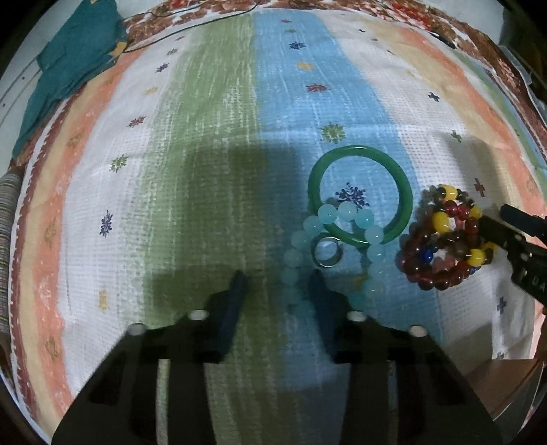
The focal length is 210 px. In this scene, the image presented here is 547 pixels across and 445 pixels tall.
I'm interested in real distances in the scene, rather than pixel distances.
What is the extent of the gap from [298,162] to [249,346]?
12.4 centimetres

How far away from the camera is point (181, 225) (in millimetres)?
129

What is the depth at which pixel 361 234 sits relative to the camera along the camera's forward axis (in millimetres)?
126

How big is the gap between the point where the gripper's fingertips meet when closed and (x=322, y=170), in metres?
0.08

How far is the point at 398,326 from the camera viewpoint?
10.7cm

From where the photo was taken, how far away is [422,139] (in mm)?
144

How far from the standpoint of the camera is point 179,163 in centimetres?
14.5

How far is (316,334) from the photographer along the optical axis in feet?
0.35

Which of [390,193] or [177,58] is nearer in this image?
[390,193]

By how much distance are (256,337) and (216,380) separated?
3.9cm

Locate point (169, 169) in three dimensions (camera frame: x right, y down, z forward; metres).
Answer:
(-0.084, -0.043, 0.144)

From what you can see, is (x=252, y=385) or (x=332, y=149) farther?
(x=332, y=149)

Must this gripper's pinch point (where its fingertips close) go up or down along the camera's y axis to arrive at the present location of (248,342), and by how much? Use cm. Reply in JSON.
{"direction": "down", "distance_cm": 3.1}

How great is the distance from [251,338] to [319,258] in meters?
0.06

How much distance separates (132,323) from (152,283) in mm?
35

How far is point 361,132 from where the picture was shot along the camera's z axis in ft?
0.49

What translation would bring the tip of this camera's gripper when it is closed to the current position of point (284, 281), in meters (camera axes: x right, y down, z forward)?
(0.004, -0.002, -0.012)

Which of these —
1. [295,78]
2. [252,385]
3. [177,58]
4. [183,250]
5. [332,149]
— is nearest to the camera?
[252,385]

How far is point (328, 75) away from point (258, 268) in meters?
0.20

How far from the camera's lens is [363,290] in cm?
11.6

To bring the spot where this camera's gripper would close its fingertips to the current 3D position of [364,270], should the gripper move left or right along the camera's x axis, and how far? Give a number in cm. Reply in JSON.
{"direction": "right", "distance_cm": 5.4}

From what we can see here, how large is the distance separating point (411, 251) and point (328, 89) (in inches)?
6.23

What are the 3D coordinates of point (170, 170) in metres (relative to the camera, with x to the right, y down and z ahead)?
(-0.082, -0.042, 0.143)

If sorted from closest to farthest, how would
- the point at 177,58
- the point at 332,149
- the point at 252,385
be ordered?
the point at 252,385 < the point at 332,149 < the point at 177,58

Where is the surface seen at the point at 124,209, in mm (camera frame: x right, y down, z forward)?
(-118, -12, 132)

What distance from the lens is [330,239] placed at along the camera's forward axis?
0.13 metres
